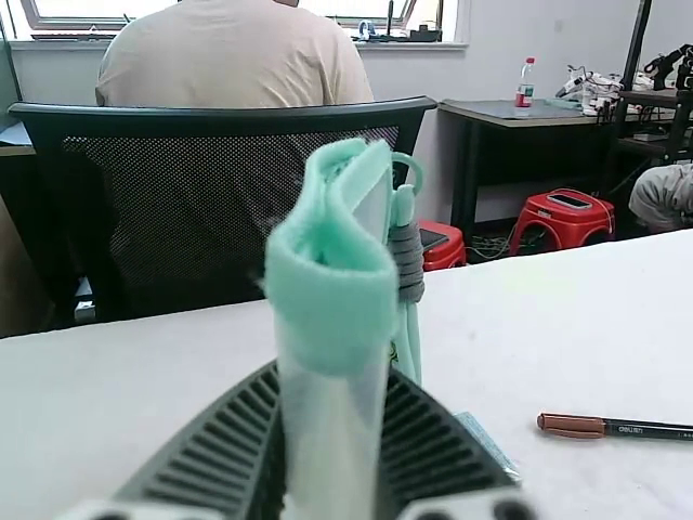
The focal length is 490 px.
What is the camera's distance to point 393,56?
2142mm

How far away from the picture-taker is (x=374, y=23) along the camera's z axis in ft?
6.884

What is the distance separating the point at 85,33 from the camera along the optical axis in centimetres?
176.7

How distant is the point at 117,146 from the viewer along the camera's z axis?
0.525 m

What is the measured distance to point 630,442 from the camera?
296mm

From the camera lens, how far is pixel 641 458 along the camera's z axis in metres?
0.285

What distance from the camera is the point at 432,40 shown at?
7.117 ft

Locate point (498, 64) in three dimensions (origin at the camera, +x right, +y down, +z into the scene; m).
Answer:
(0.699, -0.932, 2.260)

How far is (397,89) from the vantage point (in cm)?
219.4

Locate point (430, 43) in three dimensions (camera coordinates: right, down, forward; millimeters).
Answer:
(369, -982, 2161)

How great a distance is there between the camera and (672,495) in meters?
0.260
